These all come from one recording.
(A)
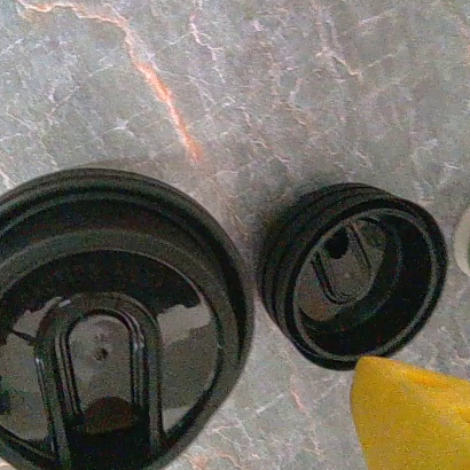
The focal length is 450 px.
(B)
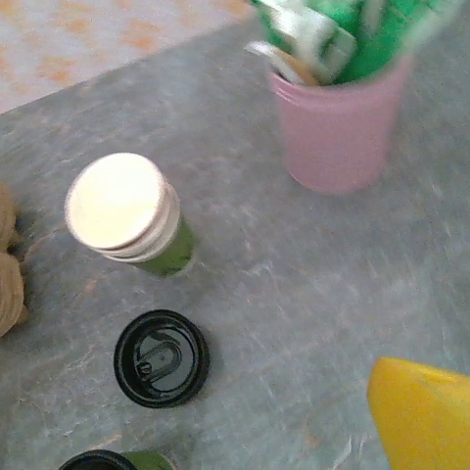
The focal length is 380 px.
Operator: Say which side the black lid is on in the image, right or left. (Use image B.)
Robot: Left
